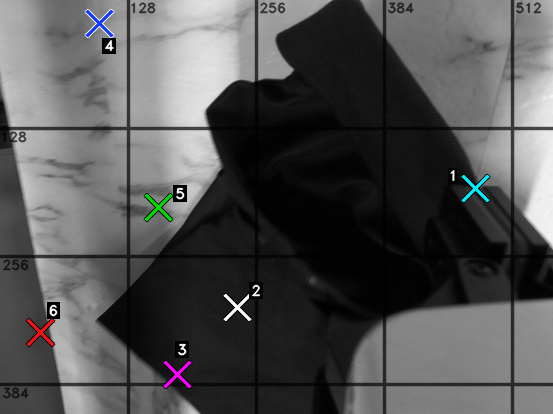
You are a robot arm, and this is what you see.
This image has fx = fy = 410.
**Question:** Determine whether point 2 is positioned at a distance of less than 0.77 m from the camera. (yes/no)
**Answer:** Yes

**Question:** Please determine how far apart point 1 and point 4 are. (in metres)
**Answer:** 0.330 m

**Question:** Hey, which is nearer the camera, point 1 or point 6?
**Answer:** Point 1

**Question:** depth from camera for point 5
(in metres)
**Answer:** 0.385 m

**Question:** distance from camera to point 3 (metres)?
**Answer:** 0.401 m

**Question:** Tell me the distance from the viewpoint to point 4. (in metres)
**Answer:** 0.350 m

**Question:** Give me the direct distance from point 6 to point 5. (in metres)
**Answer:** 0.322 m

